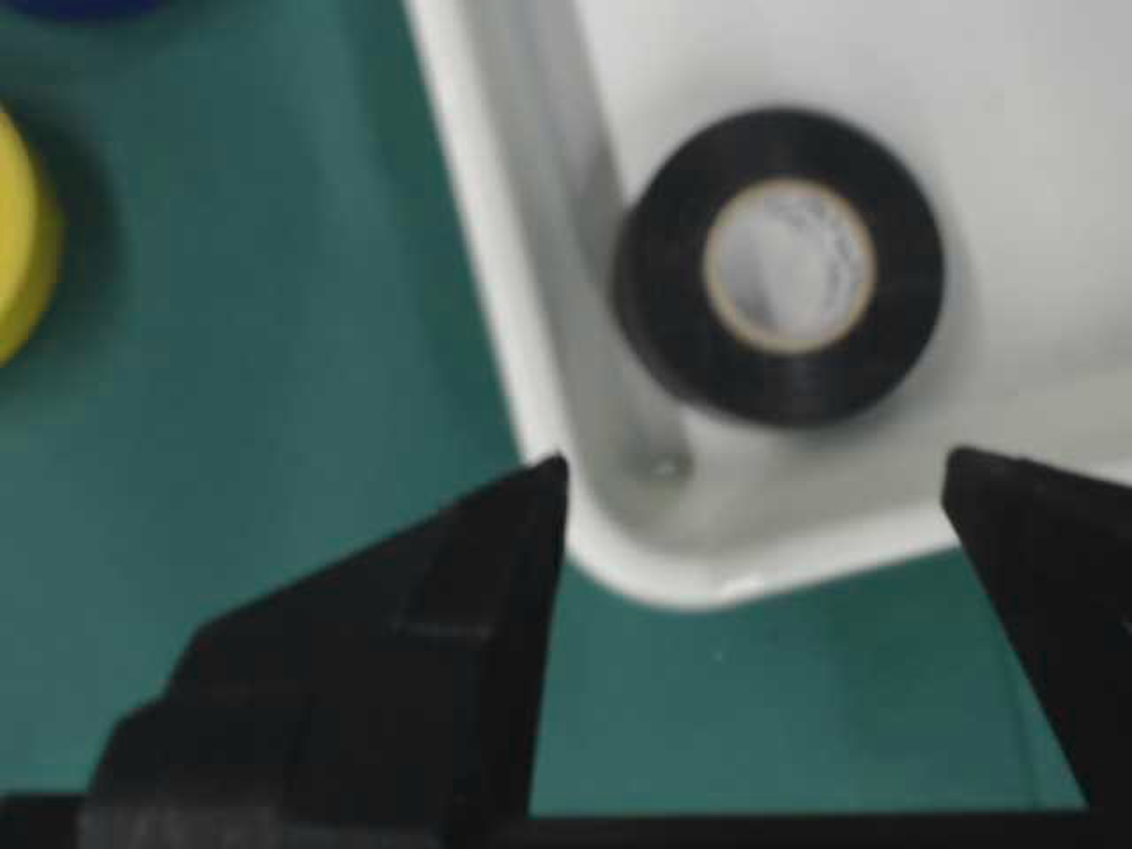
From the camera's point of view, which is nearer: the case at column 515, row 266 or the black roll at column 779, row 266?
the case
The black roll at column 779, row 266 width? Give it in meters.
about 0.072 meters
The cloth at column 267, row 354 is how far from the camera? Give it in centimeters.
about 25.6 centimeters
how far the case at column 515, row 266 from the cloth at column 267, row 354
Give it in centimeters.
about 6.9 centimeters
